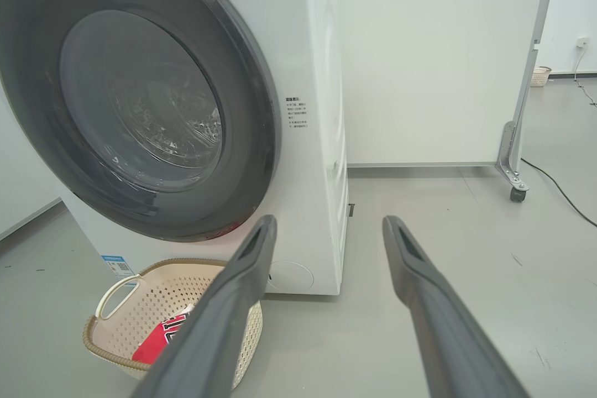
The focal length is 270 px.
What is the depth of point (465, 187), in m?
1.04
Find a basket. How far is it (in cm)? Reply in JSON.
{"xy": [175, 281], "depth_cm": 62.3}
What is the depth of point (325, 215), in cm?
50.8
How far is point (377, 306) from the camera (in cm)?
63.4
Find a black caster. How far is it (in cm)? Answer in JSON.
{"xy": [516, 194], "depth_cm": 89.8}
